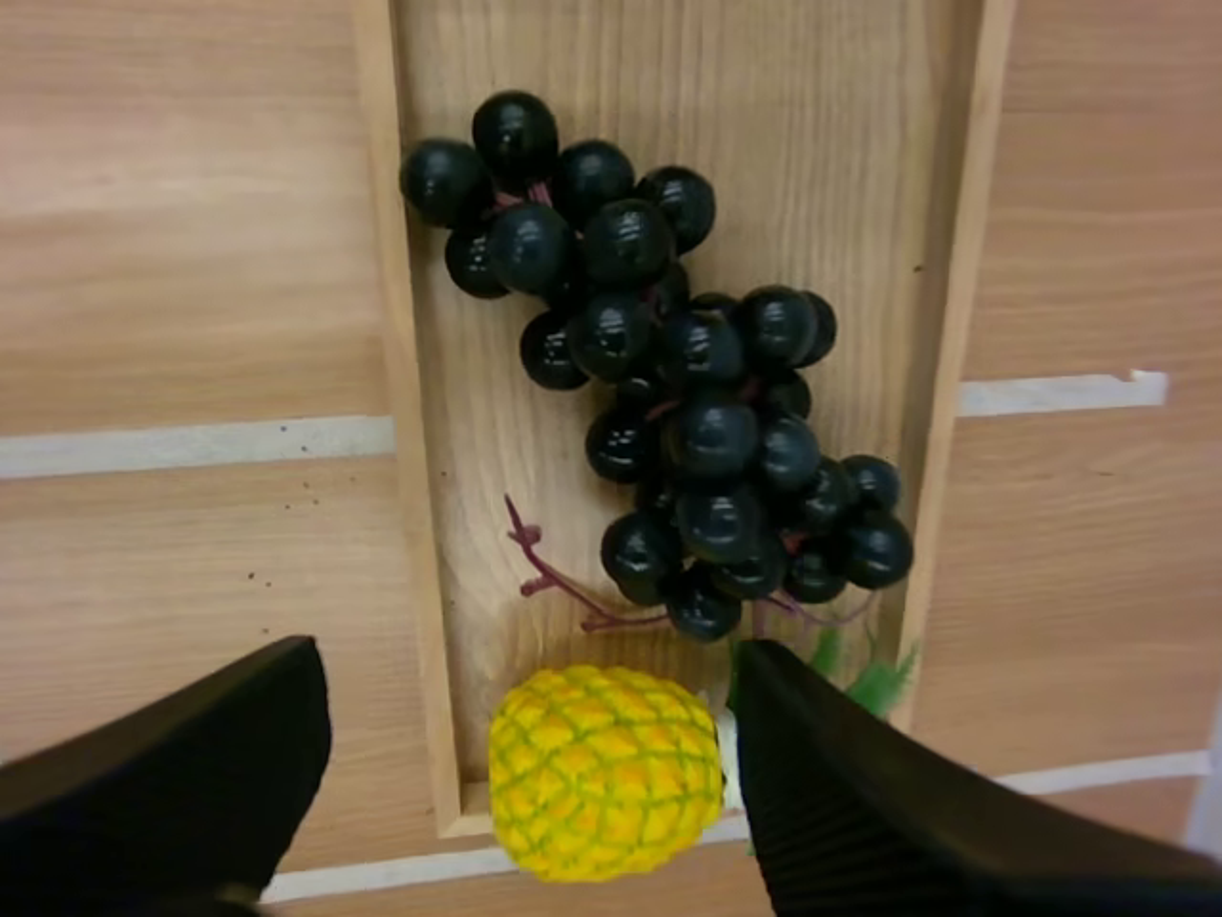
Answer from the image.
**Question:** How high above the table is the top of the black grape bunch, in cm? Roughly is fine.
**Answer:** 6 cm

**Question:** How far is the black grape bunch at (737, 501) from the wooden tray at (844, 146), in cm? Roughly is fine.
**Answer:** 11 cm

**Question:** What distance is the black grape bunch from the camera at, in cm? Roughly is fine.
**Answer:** 17 cm

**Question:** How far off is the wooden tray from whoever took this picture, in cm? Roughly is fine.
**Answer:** 20 cm

